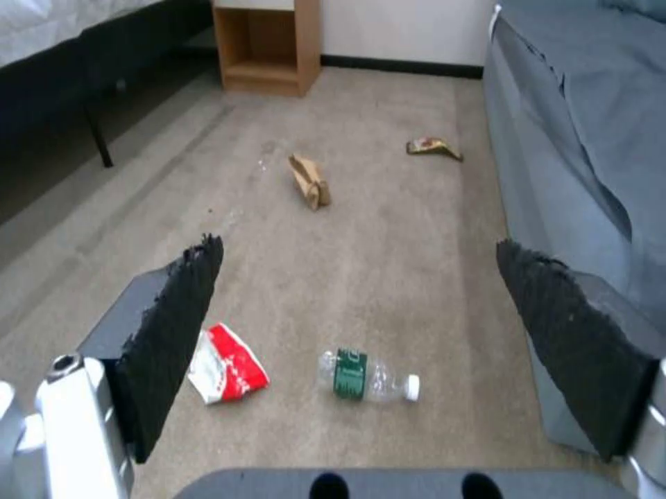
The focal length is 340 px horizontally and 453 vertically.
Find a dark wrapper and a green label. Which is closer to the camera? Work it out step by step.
Dark wrapper: pixel (432, 147), depth ≈ 118.5 cm
Green label: pixel (349, 375), depth ≈ 57.7 cm
Depths: 57.7 < 118.5
Answer: green label
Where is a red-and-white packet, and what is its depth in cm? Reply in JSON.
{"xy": [228, 364], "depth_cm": 62.9}
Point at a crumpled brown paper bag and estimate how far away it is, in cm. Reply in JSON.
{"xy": [310, 181], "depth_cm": 99.6}
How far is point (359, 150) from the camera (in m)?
1.23
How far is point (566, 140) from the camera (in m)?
0.59
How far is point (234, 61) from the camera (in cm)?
164.7
